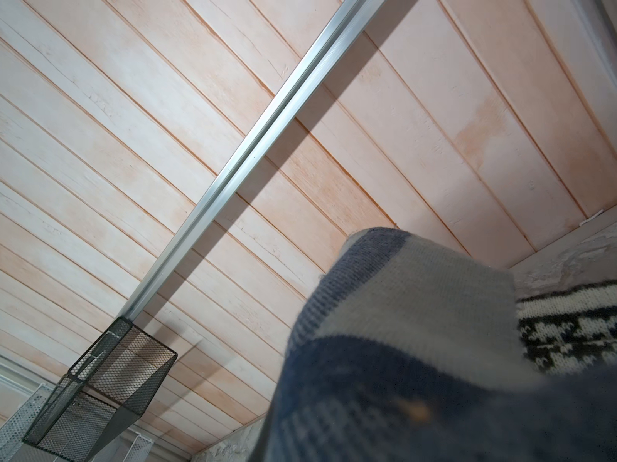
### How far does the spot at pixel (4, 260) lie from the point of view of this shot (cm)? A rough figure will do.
52 centimeters

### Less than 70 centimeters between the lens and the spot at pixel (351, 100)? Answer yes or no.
yes

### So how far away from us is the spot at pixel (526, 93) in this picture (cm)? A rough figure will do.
28 centimeters

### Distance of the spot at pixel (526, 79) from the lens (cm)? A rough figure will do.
28 centimeters

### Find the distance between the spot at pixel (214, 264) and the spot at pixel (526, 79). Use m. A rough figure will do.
0.50 meters

